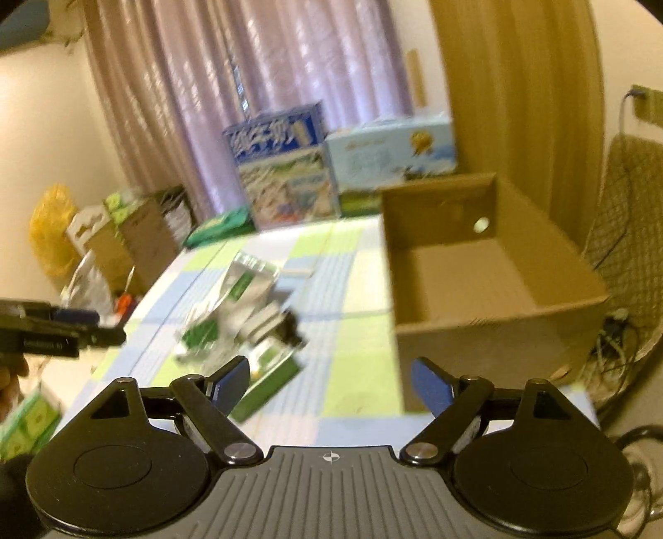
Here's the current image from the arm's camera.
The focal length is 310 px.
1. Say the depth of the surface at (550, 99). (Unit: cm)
53.9
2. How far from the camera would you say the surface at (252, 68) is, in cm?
124.8
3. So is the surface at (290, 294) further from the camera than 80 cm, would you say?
nope
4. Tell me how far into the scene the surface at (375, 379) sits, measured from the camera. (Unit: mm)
356
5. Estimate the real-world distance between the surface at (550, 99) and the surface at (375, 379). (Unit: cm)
80.9
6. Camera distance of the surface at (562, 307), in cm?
20.2
